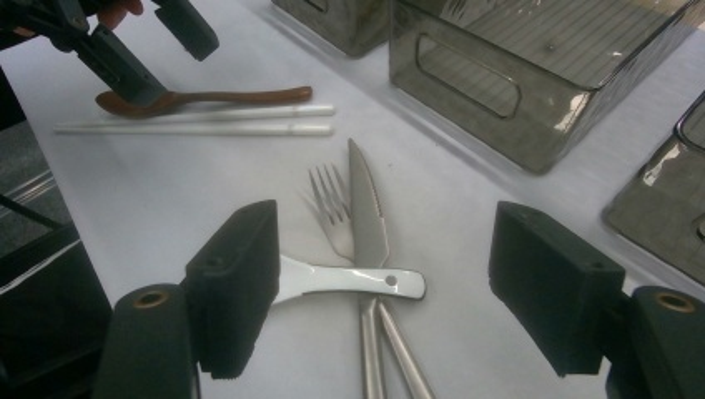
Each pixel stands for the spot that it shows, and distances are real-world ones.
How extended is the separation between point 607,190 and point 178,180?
0.303m

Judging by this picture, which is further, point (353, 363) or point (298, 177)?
point (298, 177)

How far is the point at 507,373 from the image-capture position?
0.605 ft

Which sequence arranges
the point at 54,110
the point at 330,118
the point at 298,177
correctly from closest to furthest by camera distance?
the point at 298,177, the point at 330,118, the point at 54,110

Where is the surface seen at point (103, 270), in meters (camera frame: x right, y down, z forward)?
(-0.164, 0.047, 0.237)

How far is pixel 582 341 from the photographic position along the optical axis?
72 millimetres

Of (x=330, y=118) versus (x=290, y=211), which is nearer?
(x=290, y=211)

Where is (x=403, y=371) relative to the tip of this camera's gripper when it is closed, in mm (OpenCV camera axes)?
(17, 82, 73)

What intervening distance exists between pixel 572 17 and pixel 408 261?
0.298m

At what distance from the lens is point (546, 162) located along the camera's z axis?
0.236 m

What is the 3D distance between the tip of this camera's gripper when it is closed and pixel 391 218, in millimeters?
129

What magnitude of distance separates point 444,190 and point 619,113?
0.153m

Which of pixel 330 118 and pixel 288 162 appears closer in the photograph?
pixel 288 162

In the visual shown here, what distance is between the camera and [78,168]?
0.288 meters

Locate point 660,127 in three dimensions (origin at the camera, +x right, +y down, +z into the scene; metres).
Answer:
(0.226, -0.053, 0.263)

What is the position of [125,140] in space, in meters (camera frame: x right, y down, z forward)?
(-0.190, -0.050, 0.302)

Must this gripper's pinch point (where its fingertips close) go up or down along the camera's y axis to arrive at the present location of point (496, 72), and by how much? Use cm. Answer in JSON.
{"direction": "up", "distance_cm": 8.4}

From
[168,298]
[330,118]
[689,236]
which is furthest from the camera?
[330,118]

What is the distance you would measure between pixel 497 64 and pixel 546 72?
2.9 centimetres

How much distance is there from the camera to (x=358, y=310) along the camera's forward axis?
20.8cm

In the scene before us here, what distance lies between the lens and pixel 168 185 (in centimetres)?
27.1

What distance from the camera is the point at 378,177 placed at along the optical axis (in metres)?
0.259

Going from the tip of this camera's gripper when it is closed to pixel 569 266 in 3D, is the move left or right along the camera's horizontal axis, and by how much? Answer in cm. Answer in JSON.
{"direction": "right", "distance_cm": 3.5}

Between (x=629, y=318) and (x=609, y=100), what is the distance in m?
0.217

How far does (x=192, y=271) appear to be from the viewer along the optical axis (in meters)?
0.066

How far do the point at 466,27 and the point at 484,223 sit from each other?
0.209 metres

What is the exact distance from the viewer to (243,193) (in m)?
0.261
